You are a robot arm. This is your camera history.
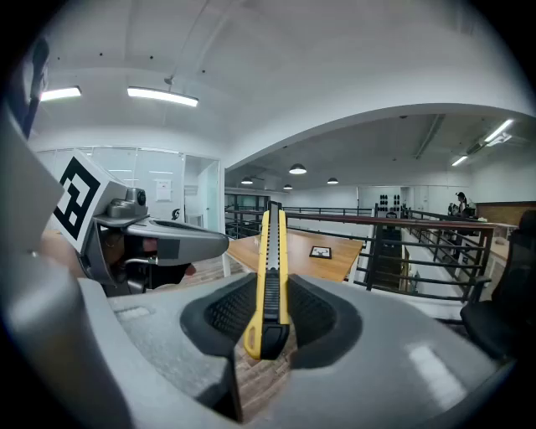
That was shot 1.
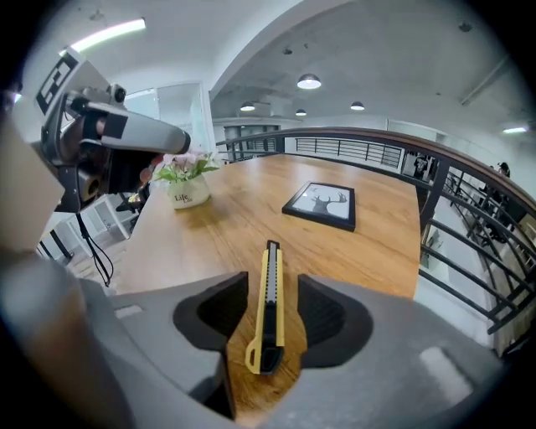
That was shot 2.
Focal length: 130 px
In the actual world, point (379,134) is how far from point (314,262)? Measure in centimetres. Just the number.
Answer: 83
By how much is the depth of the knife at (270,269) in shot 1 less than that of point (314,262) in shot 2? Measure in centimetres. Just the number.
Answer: 6
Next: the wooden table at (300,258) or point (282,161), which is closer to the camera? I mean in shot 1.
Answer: wooden table at (300,258)
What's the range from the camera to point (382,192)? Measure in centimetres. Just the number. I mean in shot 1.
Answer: 500
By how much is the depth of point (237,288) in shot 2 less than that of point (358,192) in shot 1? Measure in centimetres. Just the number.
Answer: 552
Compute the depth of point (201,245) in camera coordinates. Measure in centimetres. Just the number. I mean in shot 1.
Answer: 11
